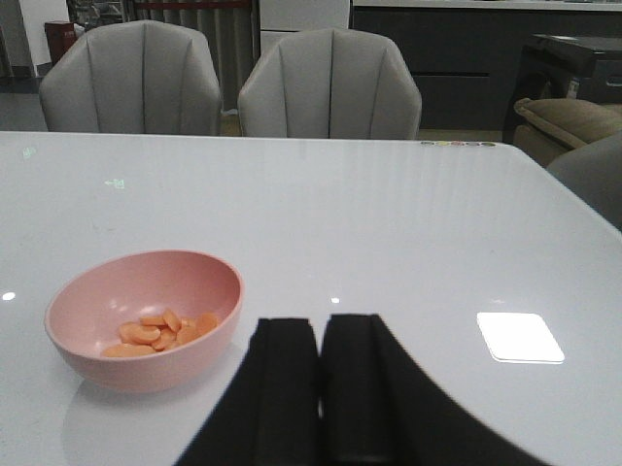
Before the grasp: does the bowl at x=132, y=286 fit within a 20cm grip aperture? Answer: yes
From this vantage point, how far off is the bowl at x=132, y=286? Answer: 39.4cm
